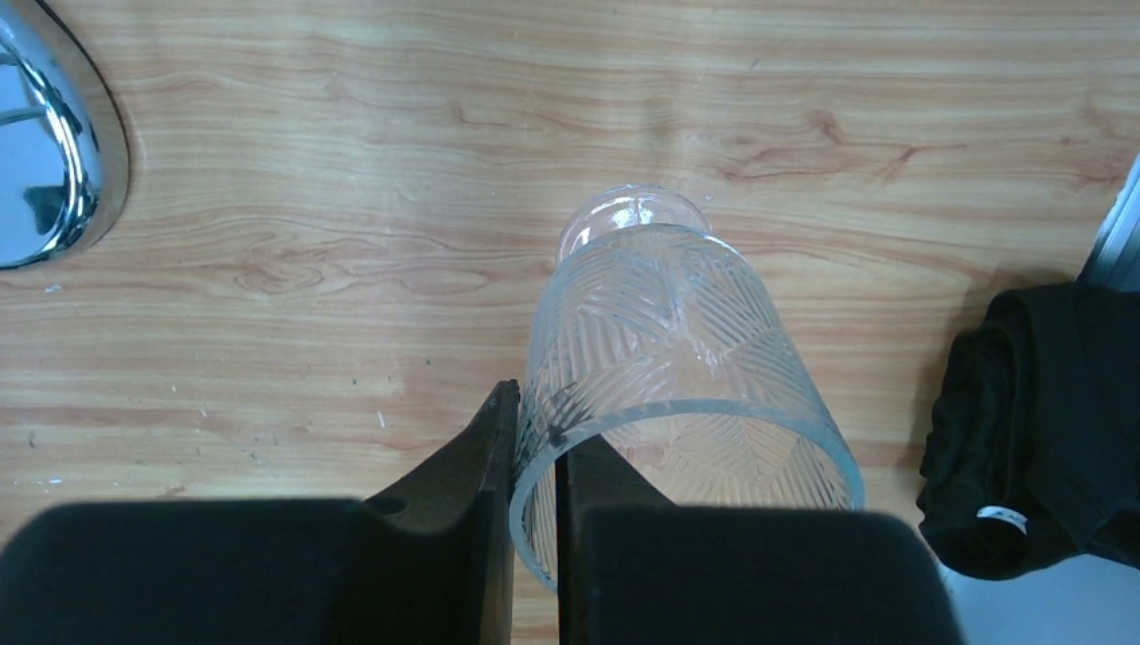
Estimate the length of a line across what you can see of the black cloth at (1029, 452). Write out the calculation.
Physical size ≈ 13.7 cm
Opposite edges: (1029, 289), (1029, 570)
Size in the image = 570 - 289 = 281 px
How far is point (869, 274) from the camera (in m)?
0.284
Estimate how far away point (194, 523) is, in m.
0.033
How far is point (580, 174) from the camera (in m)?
0.263
